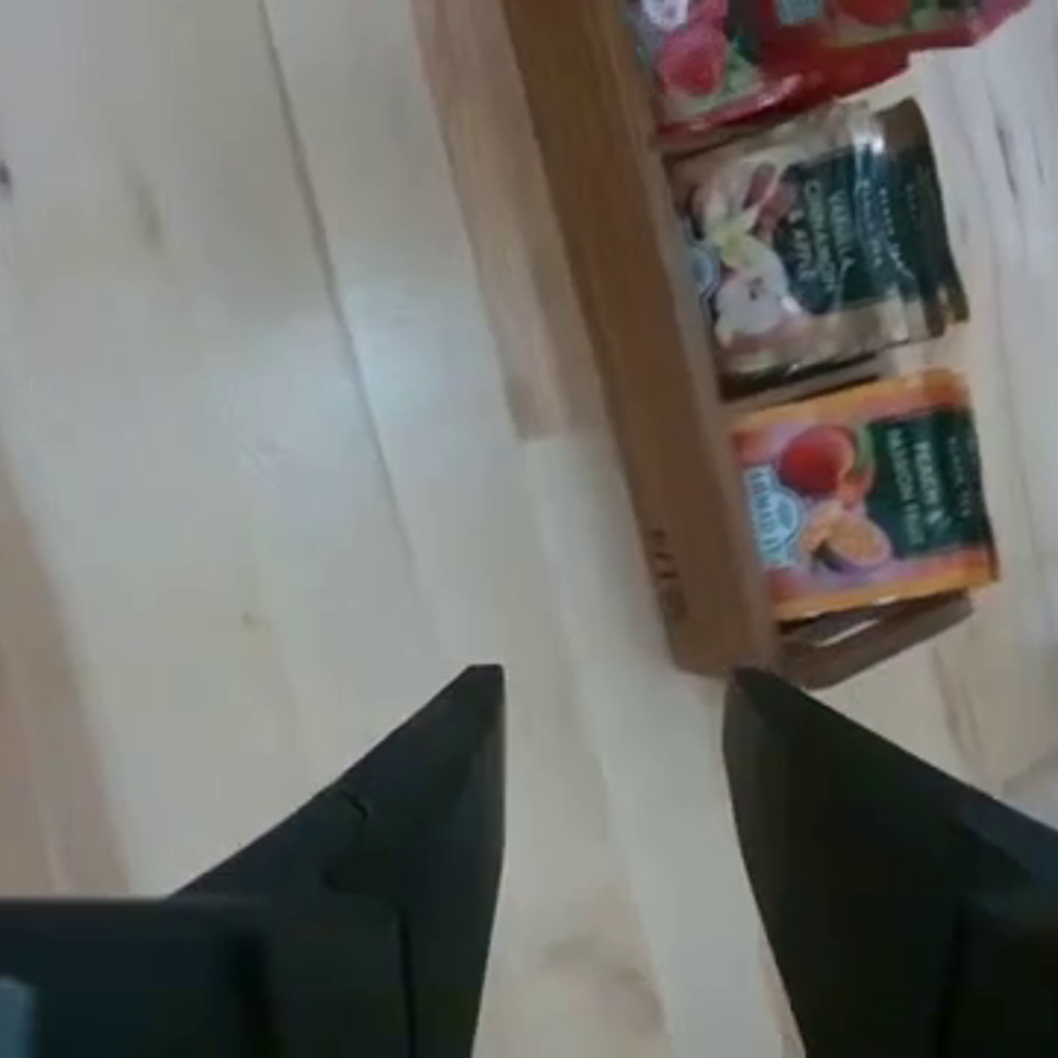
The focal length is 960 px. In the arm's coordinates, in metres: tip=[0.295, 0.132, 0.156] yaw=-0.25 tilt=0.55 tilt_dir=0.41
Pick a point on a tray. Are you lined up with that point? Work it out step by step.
Tray: at (609, 324)
Spot straight below the gripper: (295, 584)
Offset right in the image ≈ 0.095 m
Offset up in the image ≈ 0.078 m
Image right, in the arm's axes = (cos(yaw), sin(yaw)) = (cos(-0.25), sin(-0.25)) = (0.969, -0.247)
Image up, in the arm's axes = (-sin(yaw), cos(yaw)) = (0.247, 0.969)
Move = offset right × image right + offset up × image up = 0.095 × (0.969, -0.247) + 0.078 × (0.247, 0.969) = (0.111, 0.052) m
Target = tip + move = (0.295, 0.132) + (0.111, 0.052) = (0.406, 0.184) m
Distance to move = √(0.111² + 0.052²) = 0.123 m
Lined up (within 0.02 m)? 0.123 ≥ 0.02, so no
